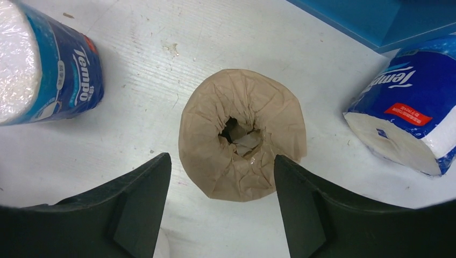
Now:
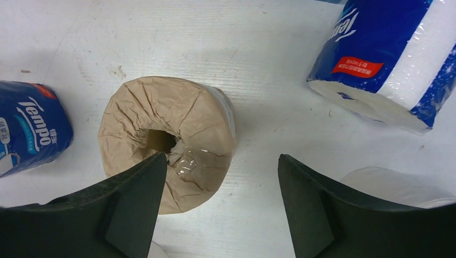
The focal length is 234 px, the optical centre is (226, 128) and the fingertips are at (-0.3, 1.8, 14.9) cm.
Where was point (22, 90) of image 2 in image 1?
[76, 37]
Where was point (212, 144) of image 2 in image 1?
[290, 148]
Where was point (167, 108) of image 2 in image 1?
[261, 105]
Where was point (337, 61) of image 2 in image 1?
[391, 104]
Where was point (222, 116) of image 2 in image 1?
[304, 125]
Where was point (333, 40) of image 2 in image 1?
[386, 85]
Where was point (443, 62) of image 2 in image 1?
out of view
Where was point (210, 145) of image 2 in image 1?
[288, 149]
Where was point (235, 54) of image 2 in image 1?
[287, 68]
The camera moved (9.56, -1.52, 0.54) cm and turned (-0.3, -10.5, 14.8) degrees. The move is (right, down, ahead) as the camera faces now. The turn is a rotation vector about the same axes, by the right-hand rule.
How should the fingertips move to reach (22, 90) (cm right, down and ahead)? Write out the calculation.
In image 1: (76, 37)
Lens distortion: small
Without the rotation = (76, 37) rotated by (0.3, 10.5, -14.8) degrees = (114, 77)
Disparity in x = 114 - 22 = 92 px
Pixels from centre = 114 - 226 = -112 px
Depth = (focal length * move right - pixels from centre * move ahead) / disparity = (234 * 9.56 - (-112) * 0.54) / 92 = (2237.04 - (-60.48)) / 92 = 2297.52 / 92 = 25.0 cm
Right of the camera ≈ -22.1 cm
Down from the camera ≈ -4.1 cm
From the fingertips = (right, down, depth) - fingertips = (-22.1, -4.1, 25.0) - (-0.3, 1.8, 14.9) = (-21.8, -5.9, 10.1) cm
Between the fingers? no
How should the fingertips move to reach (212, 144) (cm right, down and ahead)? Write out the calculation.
In image 1: (290, 148)
Lens distortion: small
Without the rotation = (290, 148) rotated by (0.3, 10.5, -14.8) degrees = (342, 124)
Disparity in x = 342 - 212 = 130 px
Pixels from centre = 342 - 226 = 116 px
Depth = (focal length * move right - pixels from centre * move ahead) / disparity = (234 * 9.56 - 116 * 0.54) / 130 = (2237.04 - 62.64) / 130 = 2174.4 / 130 = 16.7 cm
Right of the camera = (x - centre x) * depth / focal length = (212 - 226) * 16.7 / 234 = -1.0 cm
Down from the camera = (y - centre y) * depth / focal length = (144 - 128) * 16.7 / 234 = 1.1 cm
From the fingertips = (right, down, depth) - fingertips = (-1.0, 1.1, 16.7) - (-0.3, 1.8, 14.9) = (-0.7, -0.7, 1.8) cm
Between the fingers? no
